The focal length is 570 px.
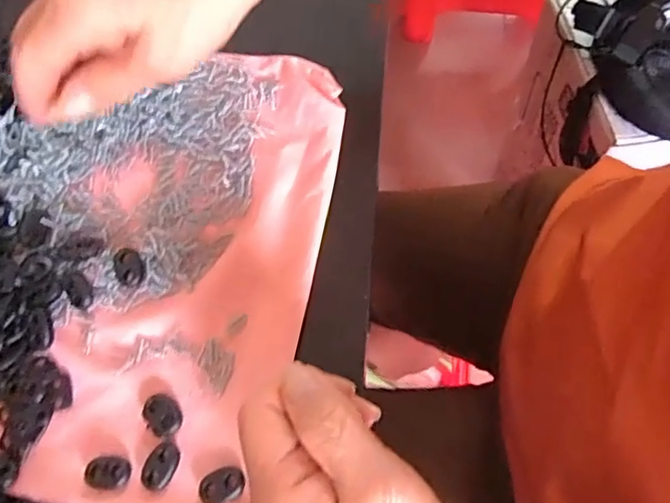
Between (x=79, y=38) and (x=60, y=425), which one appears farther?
(x=60, y=425)

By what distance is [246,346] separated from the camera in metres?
0.299

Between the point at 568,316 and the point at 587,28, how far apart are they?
1.370 ft

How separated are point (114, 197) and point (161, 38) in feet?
0.410

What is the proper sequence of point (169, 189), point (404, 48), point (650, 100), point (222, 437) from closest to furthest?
point (222, 437)
point (169, 189)
point (650, 100)
point (404, 48)

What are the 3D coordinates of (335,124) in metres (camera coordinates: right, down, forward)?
(0.001, -0.074, 0.324)

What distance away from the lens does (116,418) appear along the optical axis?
303 millimetres

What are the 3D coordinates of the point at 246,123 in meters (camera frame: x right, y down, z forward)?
(-0.054, -0.079, 0.344)

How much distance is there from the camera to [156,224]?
0.329 m

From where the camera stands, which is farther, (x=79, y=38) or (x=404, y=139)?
(x=404, y=139)

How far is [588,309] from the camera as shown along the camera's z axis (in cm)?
34.9

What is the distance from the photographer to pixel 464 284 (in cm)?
52.9

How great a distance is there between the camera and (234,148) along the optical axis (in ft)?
1.114

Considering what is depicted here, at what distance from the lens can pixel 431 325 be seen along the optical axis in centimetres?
55.0

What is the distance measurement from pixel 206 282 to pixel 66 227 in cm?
9.2

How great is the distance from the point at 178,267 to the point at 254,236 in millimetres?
45

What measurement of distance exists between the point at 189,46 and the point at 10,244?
163 mm

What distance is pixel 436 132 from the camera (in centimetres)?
102.5

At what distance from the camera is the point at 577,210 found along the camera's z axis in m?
0.394

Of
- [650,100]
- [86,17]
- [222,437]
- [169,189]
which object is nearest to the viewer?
[86,17]

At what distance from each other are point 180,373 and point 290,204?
106 mm

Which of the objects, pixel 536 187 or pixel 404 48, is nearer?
pixel 536 187

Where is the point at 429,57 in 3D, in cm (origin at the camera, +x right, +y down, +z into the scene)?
(16.6, -34.1, 97.0)
